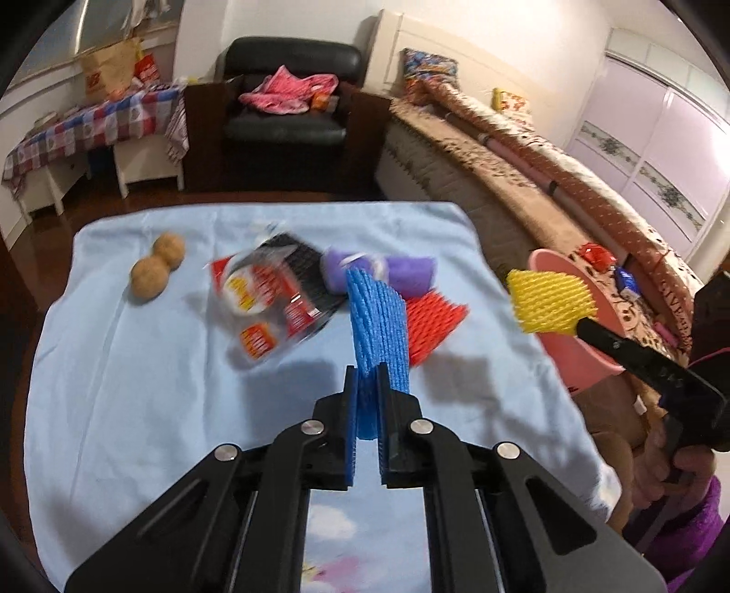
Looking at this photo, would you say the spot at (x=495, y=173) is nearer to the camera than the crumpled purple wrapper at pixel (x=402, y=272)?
no
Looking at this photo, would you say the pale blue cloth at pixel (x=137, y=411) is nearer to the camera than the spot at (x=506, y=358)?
yes
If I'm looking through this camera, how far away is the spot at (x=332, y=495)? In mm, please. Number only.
144
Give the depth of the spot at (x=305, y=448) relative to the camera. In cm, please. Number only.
6.9
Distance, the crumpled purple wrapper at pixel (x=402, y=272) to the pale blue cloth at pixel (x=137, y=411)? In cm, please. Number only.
23.8
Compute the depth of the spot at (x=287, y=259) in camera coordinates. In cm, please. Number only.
20.8
